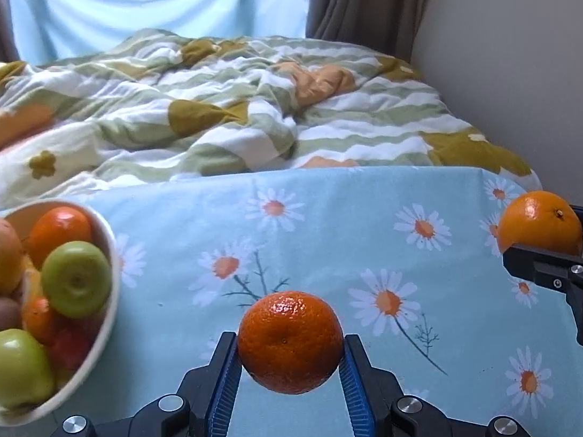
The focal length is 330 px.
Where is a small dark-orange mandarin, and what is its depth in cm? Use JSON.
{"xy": [289, 341], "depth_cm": 10.1}
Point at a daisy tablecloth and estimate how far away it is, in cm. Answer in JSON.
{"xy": [320, 231], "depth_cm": 29.0}
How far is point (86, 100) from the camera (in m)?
0.66
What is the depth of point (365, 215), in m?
0.31
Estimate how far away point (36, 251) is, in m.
0.20
